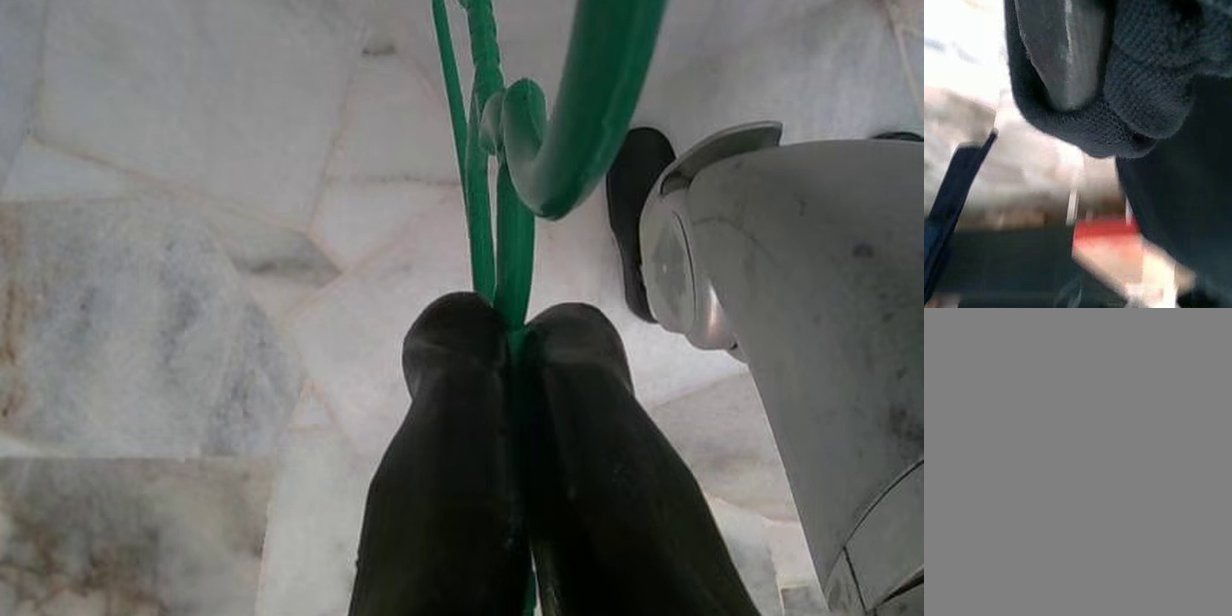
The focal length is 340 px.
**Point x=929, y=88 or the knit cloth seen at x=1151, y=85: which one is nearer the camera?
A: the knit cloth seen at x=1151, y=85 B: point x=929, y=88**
A

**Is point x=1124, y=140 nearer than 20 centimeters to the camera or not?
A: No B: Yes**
B

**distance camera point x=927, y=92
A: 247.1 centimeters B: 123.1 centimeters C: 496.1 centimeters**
B

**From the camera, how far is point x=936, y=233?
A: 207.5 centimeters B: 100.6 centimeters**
B

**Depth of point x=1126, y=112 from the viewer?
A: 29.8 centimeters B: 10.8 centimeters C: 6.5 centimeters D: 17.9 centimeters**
C

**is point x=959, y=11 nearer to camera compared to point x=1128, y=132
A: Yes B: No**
B

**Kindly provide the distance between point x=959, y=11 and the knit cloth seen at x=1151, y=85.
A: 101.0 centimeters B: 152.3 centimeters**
A

